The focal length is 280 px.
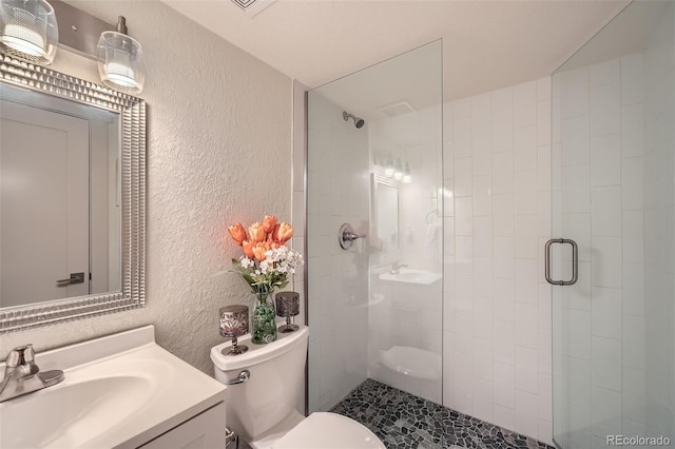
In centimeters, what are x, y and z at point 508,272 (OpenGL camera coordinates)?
(115, -32, -189)

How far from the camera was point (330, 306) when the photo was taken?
1896mm

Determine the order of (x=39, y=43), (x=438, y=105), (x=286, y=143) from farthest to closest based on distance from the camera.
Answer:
(x=286, y=143) > (x=438, y=105) > (x=39, y=43)

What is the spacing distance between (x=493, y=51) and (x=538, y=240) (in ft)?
3.83

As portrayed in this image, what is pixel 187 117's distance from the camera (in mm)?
1235

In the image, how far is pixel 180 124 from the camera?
47.7 inches

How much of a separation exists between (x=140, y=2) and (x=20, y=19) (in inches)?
17.4

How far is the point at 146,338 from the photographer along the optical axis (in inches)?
42.4

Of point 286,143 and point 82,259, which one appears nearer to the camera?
point 82,259

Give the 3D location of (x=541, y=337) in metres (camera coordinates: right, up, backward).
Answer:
(1.29, -0.72, -1.79)

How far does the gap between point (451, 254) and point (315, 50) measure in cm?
161

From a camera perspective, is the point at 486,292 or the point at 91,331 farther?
the point at 486,292

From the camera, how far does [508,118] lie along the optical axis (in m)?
1.90

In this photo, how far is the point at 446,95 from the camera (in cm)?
201

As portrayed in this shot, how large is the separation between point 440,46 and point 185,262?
1.59 metres

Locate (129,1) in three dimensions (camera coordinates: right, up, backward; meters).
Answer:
(-0.79, 0.84, -1.06)

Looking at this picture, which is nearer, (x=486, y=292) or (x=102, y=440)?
(x=102, y=440)

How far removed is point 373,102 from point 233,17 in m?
0.83

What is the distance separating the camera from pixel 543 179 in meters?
1.80

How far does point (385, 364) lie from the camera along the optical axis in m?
1.81

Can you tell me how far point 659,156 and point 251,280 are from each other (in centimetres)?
180

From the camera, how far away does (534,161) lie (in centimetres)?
182

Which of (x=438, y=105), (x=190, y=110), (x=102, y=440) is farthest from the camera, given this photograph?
(x=438, y=105)
